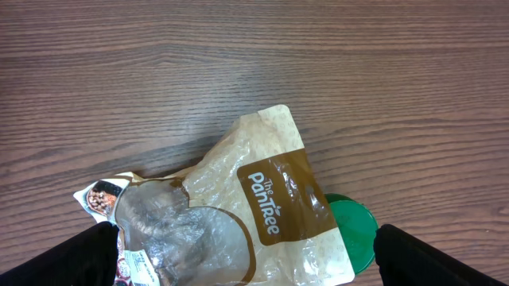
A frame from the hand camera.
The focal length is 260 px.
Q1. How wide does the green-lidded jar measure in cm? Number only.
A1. 3.1

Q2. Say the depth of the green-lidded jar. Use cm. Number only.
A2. 21.0

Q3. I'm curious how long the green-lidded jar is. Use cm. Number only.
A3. 5.8

